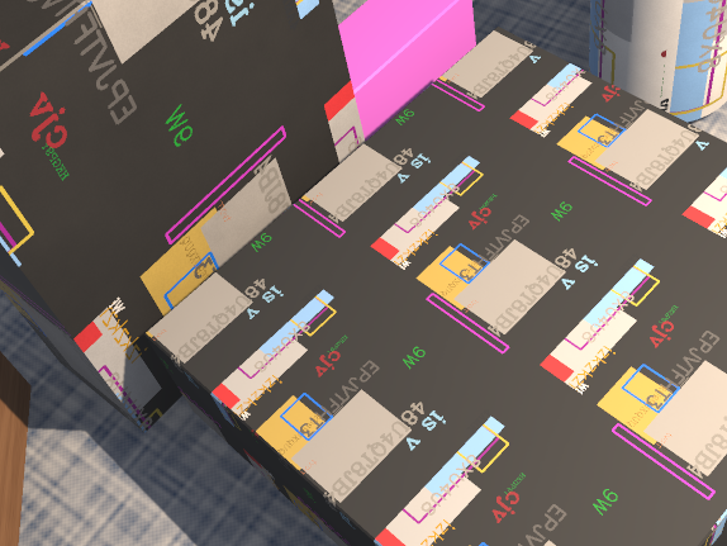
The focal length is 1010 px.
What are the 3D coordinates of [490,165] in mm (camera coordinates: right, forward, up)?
(54, 429, 46)

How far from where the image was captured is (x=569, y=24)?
0.570m

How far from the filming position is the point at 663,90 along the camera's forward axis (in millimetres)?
490

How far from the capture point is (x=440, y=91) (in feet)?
1.507

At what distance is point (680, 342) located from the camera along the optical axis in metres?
0.367

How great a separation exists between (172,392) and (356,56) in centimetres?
18.9

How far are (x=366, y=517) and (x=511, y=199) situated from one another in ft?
0.482

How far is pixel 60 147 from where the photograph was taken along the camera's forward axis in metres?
0.344

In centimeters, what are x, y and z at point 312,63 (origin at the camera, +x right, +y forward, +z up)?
(-2.2, 42.6, 8.8)

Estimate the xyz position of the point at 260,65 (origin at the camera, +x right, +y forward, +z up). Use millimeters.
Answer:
(-41, 402, 82)

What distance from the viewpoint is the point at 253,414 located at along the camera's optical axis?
0.378m

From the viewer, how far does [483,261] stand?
0.401 m

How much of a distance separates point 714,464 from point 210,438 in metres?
0.220

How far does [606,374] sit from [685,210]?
3.21 inches

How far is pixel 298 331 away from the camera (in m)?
0.397

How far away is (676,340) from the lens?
14.46 inches

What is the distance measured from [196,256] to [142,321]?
35 millimetres

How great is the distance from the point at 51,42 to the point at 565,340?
206mm
